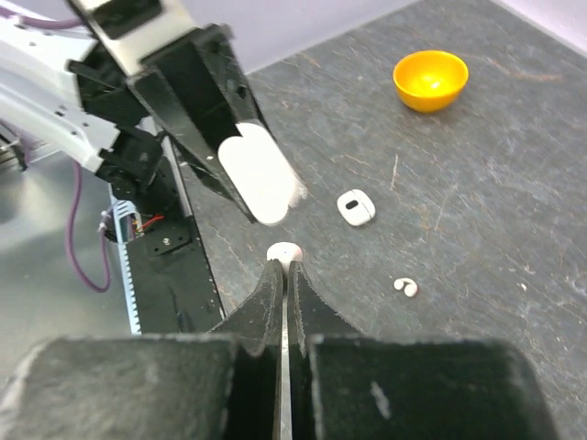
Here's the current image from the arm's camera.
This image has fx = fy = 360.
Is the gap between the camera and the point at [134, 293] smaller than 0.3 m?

no

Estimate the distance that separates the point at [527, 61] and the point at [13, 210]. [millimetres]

That's roughly 965 mm.

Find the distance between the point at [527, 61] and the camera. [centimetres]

The point at [527, 61] sits about 61.4 cm away.

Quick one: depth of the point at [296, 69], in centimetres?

Roughly 72.2 cm from the viewpoint.

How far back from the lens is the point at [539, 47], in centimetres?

The depth is 62.7 cm.

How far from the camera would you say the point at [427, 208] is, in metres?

Somewhere near 0.506 m.

